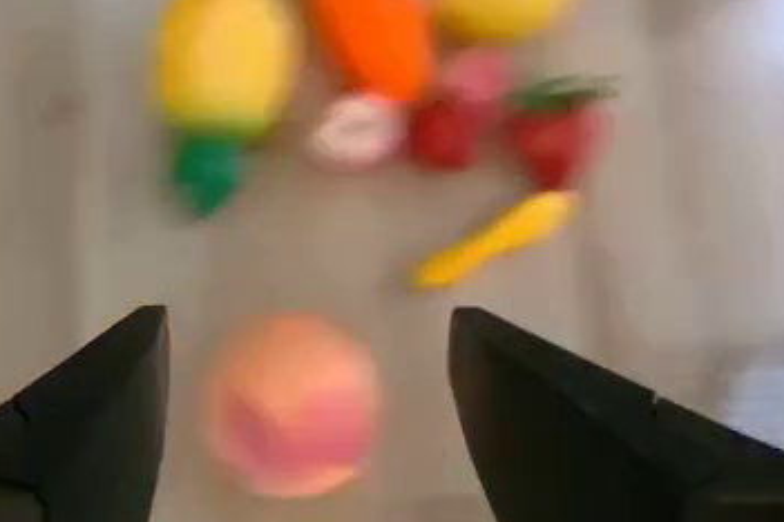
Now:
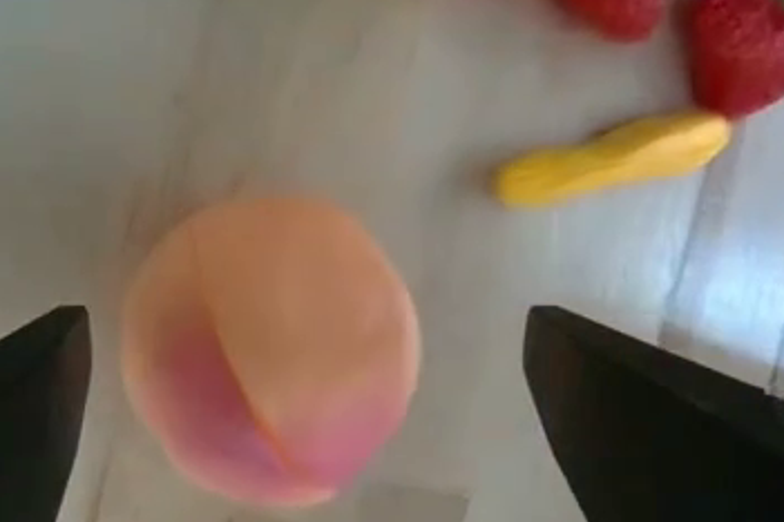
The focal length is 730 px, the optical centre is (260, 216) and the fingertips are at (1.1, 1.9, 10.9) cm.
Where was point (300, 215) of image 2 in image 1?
[282, 322]
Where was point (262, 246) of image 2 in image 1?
[264, 342]
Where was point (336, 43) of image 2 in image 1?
[287, 232]
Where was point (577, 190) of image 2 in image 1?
[467, 263]
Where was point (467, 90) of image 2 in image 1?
[378, 231]
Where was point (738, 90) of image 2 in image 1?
[557, 170]
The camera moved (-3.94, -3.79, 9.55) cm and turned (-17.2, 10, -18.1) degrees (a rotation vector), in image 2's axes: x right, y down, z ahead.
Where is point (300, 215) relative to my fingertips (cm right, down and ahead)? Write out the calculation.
In image 1: (282, 322)
Lens distortion: small
Corrected for the turn = (282, 322) rotated by (17.2, -10, 18.1) degrees = (155, 85)
Parallax in x = 155 - 300 = -145 px
Pixels from centre = 155 - 260 = -105 px
Depth = (focal length * move right - pixels from centre * move ahead) / parallax = (730 * (-3.94) - (-105) * 9.55) / (-145) = (-2876.2 - (-1002.75)) / (-145) = -1873.45 / (-145) = 12.9 cm
Right of the camera = (x - centre x) * depth / focal length = (300 - 260) * 12.9 / 730 = 0.7 cm
Down from the camera = (y - centre y) * depth / focal length = (215 - 216) * 12.9 / 730 = 0.0 cm
From the fingertips = (right, down, depth) - fingertips = (0.7, 0.0, 12.9) - (1.1, 1.9, 10.9) = (-0.4, -1.9, 2.0) cm
Would closing now pinch that exact spot? no
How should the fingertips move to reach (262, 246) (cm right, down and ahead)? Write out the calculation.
In image 1: (264, 342)
Lens distortion: small
Corrected for the turn = (264, 342) rotated by (17.2, -10, 18.1) degrees = (132, 99)
Parallax in y = 99 - 246 = -147 px
Pixels from centre = 99 - 216 = -117 px
Depth = (focal length * move down - pixels from centre * move ahead) / parallax = (730 * (-3.79) - (-117) * 9.55) / (-147) = (-2766.7 - (-1117.35)) / (-147) = -1649.35 / (-147) = 11.2 cm
Right of the camera = (x - centre x) * depth / focal length = (262 - 260) * 11.2 / 730 = 0.0 cm
Down from the camera = (y - centre y) * depth / focal length = (246 - 216) * 11.2 / 730 = 0.5 cm
From the fingertips = (right, down, depth) - fingertips = (0.0, 0.5, 11.2) - (1.1, 1.9, 10.9) = (-1.1, -1.4, 0.3) cm
Would closing now pinch that exact spot? maybe
